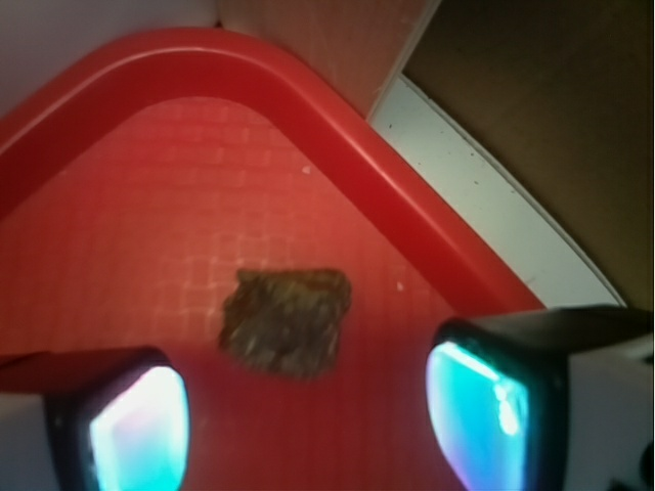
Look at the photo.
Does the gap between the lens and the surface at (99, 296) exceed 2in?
yep
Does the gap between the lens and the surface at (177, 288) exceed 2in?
yep
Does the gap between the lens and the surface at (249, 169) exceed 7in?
nope
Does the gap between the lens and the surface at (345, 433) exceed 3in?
yep
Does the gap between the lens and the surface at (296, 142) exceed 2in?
yep
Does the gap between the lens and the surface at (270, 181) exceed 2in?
yep
